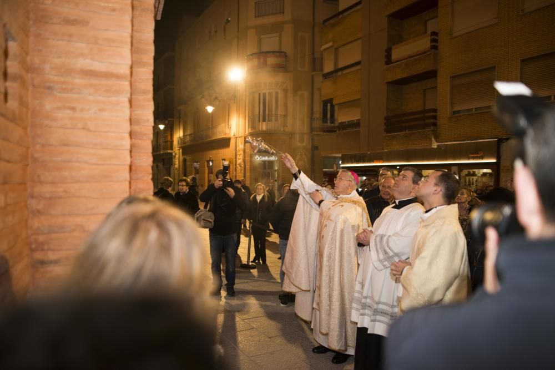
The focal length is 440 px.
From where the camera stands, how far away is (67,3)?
2803 mm

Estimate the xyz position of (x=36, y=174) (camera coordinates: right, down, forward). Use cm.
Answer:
(-149, -7, 270)

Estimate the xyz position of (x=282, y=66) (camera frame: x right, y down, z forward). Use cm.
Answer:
(36, -805, 2972)

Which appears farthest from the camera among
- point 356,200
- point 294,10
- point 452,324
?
point 294,10

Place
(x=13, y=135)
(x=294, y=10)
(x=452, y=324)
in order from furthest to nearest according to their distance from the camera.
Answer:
(x=294, y=10) → (x=13, y=135) → (x=452, y=324)

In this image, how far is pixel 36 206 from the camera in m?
2.71

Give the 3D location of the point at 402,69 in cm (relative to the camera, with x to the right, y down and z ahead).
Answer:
(559, -516, 1950)

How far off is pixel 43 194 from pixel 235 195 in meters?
5.03

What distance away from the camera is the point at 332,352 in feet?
17.5

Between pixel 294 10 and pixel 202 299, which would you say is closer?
pixel 202 299

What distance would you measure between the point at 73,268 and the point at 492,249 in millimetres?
1258

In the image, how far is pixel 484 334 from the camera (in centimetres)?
104

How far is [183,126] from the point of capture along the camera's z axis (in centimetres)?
4512

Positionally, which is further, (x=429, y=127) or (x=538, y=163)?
(x=429, y=127)

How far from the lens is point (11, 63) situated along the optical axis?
2.45 m

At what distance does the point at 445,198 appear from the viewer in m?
3.83

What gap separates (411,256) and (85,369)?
3.18m

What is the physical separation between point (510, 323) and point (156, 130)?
58.6 metres

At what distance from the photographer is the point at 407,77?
19.5 m

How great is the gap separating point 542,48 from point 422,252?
563 inches

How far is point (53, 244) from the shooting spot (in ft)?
9.04

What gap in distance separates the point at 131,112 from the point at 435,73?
58.1 feet

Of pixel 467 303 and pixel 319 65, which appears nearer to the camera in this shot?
pixel 467 303
